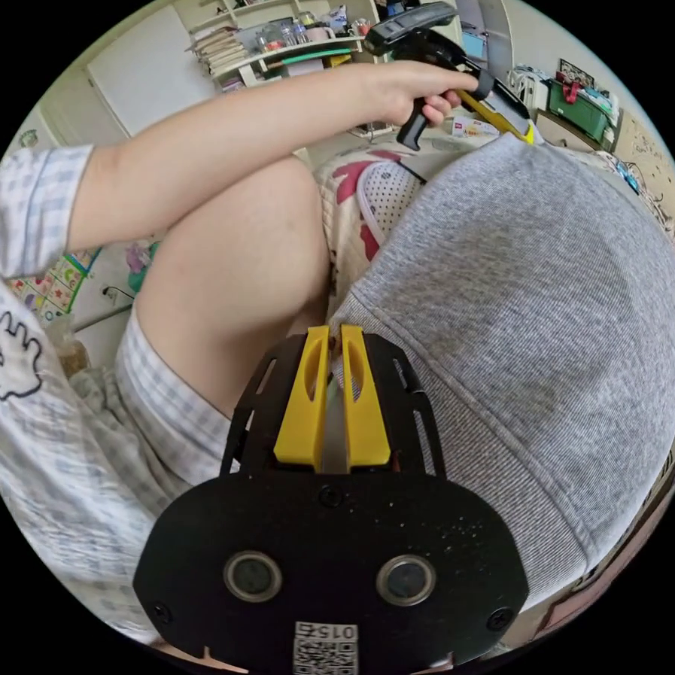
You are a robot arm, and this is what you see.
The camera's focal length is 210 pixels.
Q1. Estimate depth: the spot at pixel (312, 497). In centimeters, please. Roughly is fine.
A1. approx. 4 cm

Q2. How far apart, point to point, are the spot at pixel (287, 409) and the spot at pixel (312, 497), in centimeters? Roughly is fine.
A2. approx. 3 cm

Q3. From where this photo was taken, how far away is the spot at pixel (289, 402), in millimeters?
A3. approx. 76 mm

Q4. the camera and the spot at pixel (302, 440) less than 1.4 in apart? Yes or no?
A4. no

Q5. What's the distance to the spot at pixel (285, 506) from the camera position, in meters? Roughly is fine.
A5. approx. 0.04 m

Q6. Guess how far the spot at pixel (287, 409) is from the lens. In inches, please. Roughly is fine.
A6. approx. 3 in

